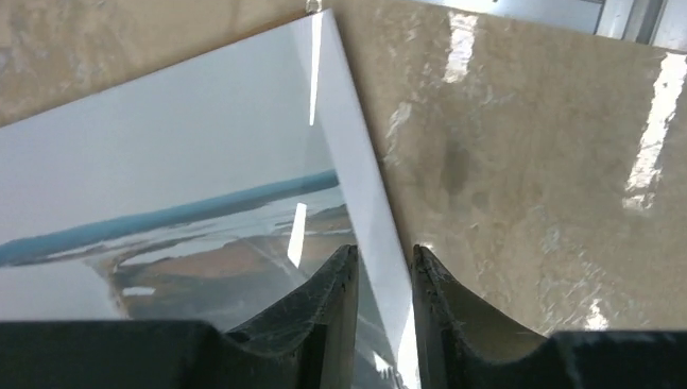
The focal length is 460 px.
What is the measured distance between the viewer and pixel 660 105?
13.2cm

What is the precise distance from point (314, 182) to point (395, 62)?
0.179ft

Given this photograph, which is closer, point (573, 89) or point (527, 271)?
point (573, 89)

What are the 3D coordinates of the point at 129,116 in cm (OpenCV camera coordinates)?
(-8.9, -3.3, 20.0)

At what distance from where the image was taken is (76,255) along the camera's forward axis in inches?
9.14

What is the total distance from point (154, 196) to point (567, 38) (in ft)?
0.570

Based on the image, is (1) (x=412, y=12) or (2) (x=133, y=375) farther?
(1) (x=412, y=12)

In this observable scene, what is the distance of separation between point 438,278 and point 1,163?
0.732 ft

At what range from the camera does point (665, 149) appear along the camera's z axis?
135 mm

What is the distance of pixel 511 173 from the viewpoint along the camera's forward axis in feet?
0.505

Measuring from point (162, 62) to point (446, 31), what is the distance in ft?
0.373

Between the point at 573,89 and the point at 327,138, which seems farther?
the point at 327,138

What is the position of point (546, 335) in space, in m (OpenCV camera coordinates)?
(0.076, 0.052, 0.166)

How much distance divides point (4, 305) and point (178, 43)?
7.01 inches

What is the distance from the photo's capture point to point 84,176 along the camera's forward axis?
21.7 cm

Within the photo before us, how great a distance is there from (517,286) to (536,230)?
0.023 m

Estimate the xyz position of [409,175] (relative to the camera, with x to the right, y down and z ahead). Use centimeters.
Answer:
(2.4, -0.7, 16.7)

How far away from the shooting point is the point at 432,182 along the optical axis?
0.165m

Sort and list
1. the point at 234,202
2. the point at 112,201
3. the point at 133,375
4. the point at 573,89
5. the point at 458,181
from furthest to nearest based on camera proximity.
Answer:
the point at 112,201
the point at 234,202
the point at 458,181
the point at 573,89
the point at 133,375

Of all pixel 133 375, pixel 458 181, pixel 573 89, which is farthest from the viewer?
pixel 458 181

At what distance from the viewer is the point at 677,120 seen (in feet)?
0.432

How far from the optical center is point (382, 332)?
187mm

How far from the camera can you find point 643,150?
0.137 metres
